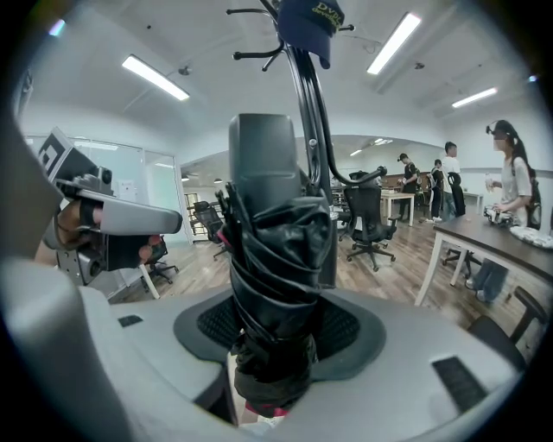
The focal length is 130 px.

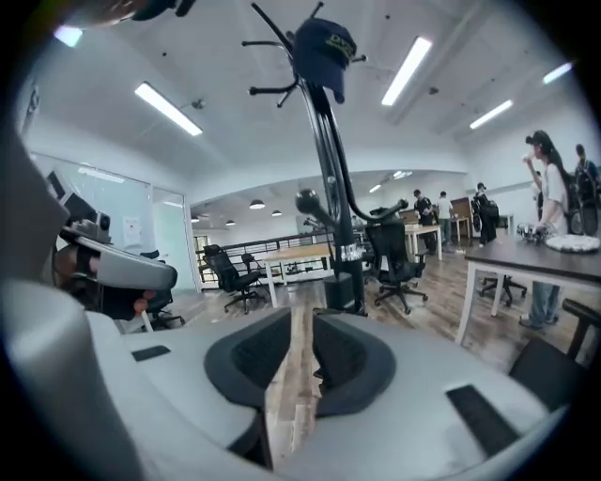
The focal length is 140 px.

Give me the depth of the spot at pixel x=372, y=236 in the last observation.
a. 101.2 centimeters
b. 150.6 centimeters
b

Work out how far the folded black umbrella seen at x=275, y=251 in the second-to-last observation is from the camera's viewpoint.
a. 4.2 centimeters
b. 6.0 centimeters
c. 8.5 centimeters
b

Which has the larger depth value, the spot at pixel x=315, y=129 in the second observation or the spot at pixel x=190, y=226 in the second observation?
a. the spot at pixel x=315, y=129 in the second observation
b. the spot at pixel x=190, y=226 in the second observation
b

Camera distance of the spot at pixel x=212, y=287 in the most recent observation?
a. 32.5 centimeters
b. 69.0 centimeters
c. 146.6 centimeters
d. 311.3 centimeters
d

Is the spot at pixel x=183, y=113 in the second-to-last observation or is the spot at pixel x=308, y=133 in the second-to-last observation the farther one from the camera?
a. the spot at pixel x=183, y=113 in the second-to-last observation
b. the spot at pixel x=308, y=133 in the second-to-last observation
a

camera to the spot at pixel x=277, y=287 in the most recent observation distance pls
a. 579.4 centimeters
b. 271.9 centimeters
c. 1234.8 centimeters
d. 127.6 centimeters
b

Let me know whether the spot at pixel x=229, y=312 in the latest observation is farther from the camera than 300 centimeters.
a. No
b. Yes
a

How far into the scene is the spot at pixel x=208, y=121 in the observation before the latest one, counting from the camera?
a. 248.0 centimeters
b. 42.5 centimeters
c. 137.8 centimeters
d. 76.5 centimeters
a

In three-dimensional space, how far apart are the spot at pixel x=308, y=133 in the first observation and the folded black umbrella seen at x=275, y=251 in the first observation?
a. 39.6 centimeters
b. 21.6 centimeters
b

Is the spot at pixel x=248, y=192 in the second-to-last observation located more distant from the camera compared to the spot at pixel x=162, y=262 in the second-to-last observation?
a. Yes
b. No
b

